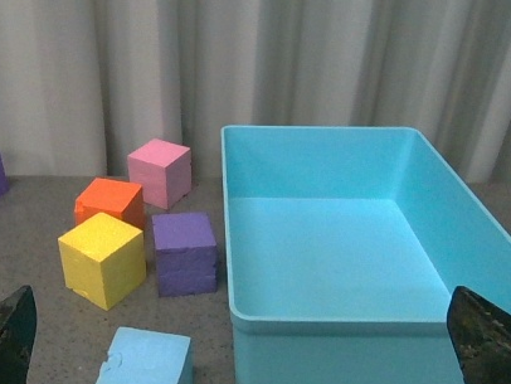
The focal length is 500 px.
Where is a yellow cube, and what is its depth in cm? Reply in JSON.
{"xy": [102, 251], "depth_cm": 47.1}
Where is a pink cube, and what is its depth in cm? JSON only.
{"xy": [160, 163], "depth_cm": 63.2}
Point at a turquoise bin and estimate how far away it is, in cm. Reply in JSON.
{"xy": [356, 231], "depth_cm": 59.8}
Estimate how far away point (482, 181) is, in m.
0.74
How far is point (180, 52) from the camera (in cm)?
67.1
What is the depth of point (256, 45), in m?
0.65
